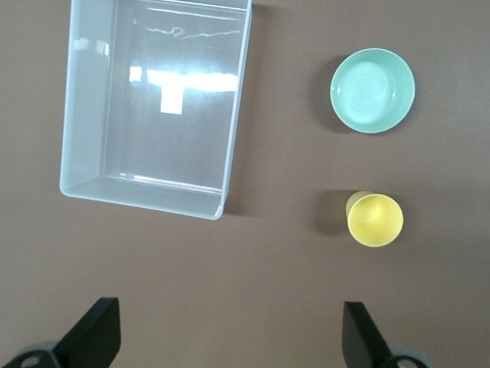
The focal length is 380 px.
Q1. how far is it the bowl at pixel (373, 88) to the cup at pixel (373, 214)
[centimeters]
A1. About 19.5 cm apart.

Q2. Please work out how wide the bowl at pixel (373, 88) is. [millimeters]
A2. Something like 121 mm.

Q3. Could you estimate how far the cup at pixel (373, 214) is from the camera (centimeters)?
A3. Somewhere near 60.1 cm.

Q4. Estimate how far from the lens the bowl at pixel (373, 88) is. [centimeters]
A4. Roughly 58.3 cm.

